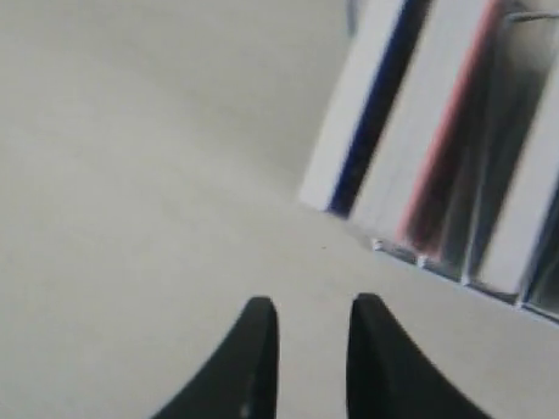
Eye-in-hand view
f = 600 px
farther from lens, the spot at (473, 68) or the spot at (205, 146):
spot at (205, 146)
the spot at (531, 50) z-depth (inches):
14.5
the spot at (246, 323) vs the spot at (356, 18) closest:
spot at (246, 323)
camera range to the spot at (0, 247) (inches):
19.8
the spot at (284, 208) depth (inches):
16.5
